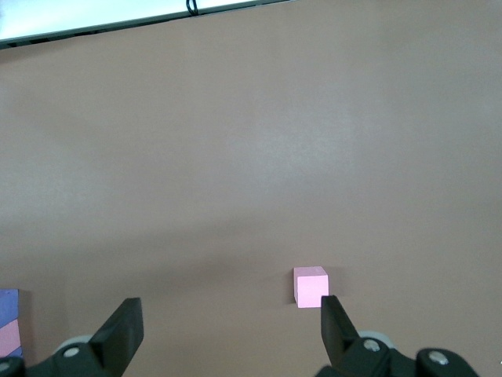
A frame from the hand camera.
Let's figure out how wide the lone pink cube is.
2.6 inches
How much distance separates the camera from the lone pink cube?
22.9 inches
